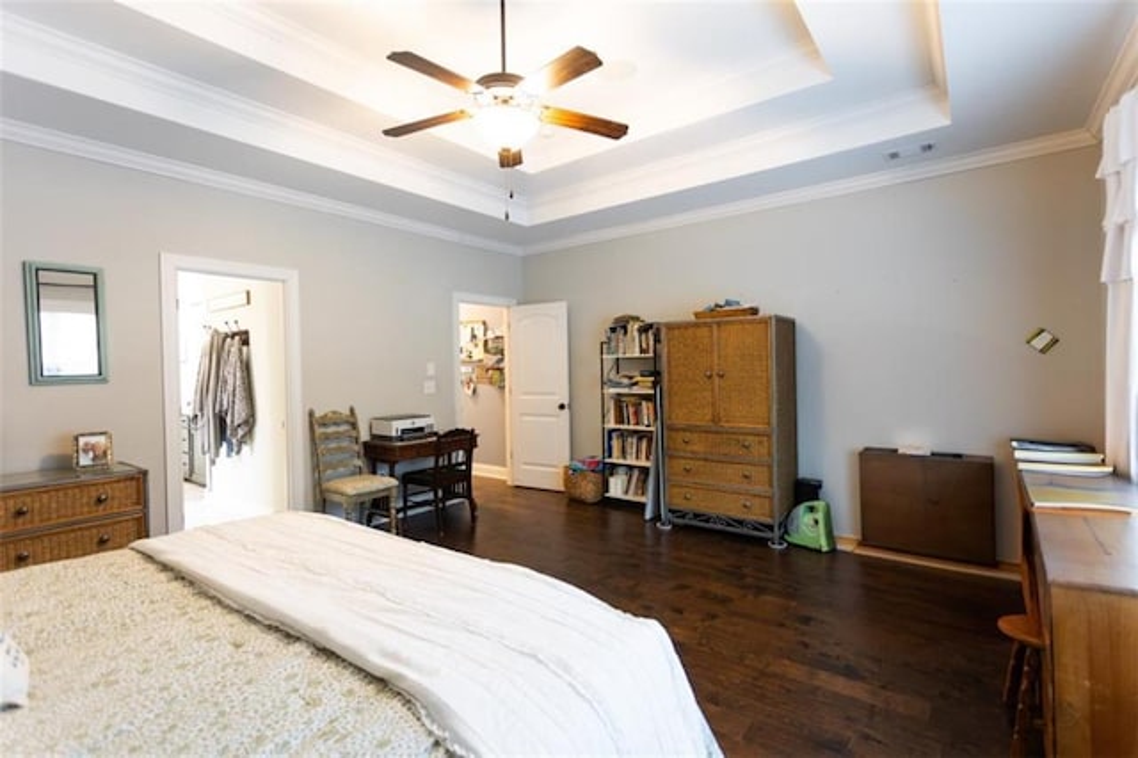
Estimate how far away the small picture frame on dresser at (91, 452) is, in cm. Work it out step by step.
Edges: (73, 449), (112, 449)
Actual size ≈ 21.7 cm
Size in the image = 112 - 73 = 39 px
Focal length ≈ 550 px
Depth = focal length * actual size / size in the image = 550 * 21.7 / 39 = 306.0 cm
